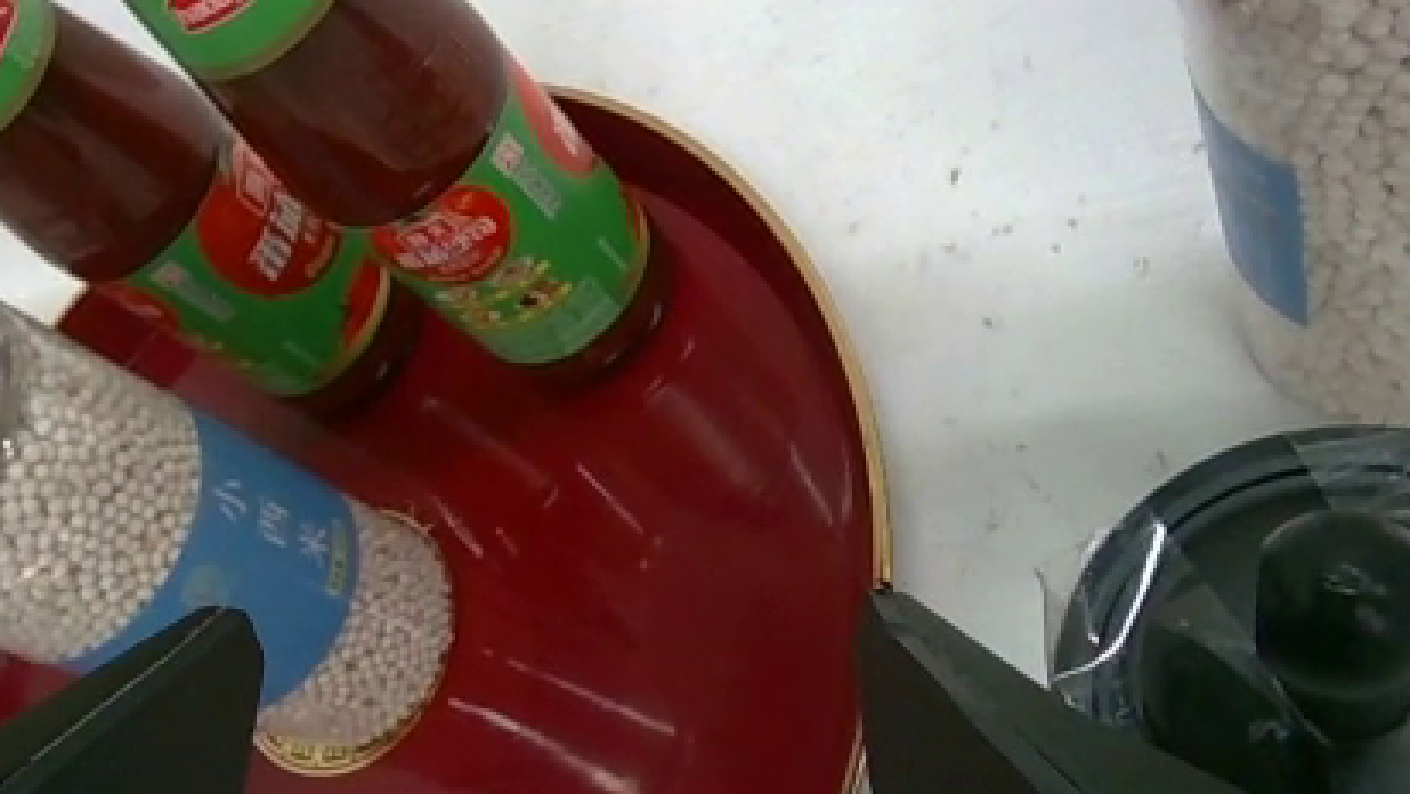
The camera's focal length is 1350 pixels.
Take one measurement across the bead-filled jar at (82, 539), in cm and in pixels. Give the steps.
Physical span ≈ 5.4 cm
Opposite edges: (40, 658), (140, 382)
Span in pixels = √((140 − 40)² + (658 − 382)²) = 294 px
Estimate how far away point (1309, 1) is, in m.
0.15
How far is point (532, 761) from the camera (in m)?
0.31
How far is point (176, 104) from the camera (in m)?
0.30
